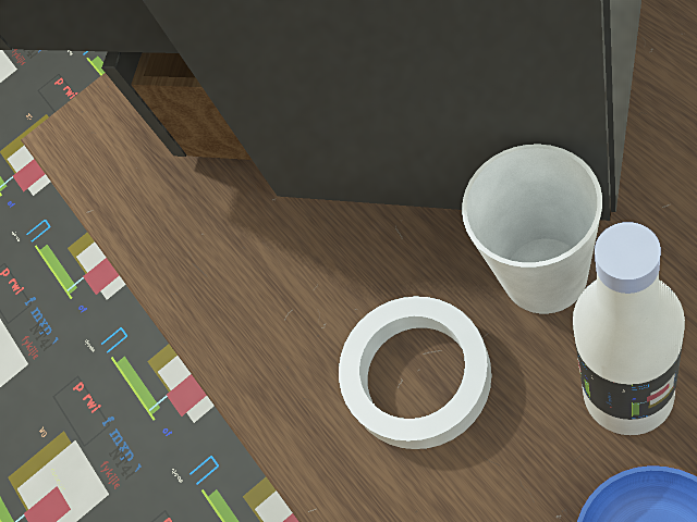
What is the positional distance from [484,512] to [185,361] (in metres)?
0.26

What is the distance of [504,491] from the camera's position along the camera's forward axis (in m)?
0.65

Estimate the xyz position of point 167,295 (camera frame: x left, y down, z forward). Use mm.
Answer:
(148, 28, 786)

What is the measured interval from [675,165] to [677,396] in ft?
0.58

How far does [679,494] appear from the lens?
0.61 metres

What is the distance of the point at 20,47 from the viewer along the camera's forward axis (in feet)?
2.33

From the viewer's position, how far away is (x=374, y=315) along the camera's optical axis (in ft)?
2.31

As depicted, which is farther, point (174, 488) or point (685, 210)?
point (174, 488)

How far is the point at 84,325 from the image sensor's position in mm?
1642

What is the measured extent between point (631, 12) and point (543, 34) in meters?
0.18

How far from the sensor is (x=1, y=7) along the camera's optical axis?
66.5cm

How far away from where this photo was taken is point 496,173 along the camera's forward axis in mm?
640

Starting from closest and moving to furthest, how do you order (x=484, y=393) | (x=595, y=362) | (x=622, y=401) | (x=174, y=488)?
(x=595, y=362) → (x=622, y=401) → (x=484, y=393) → (x=174, y=488)

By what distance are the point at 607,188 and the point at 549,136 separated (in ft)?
0.25

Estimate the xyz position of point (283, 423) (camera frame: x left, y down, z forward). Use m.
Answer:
(0.048, 0.121, 0.714)

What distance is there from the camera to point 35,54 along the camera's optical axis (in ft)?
6.37

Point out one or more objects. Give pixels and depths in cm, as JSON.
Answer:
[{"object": "bottle", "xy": [628, 334], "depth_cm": 50.3}, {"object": "cup", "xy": [535, 223], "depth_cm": 69.9}]

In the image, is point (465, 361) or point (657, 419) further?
point (465, 361)
